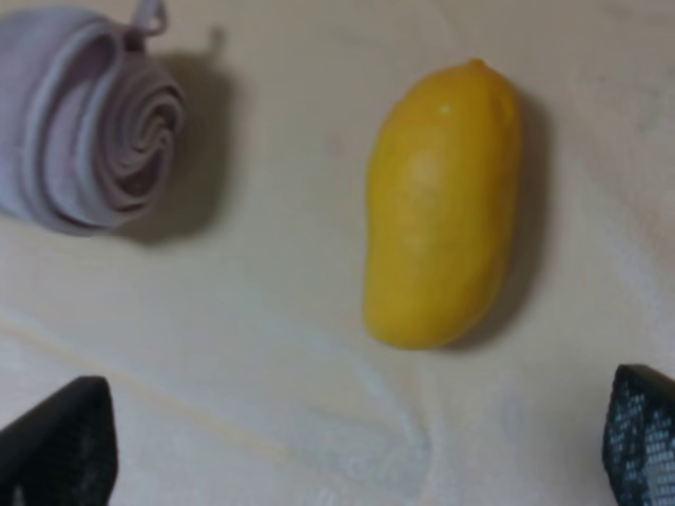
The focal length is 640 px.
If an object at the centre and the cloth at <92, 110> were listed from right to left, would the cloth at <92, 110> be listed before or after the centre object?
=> after
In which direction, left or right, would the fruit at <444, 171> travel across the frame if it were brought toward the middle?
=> left
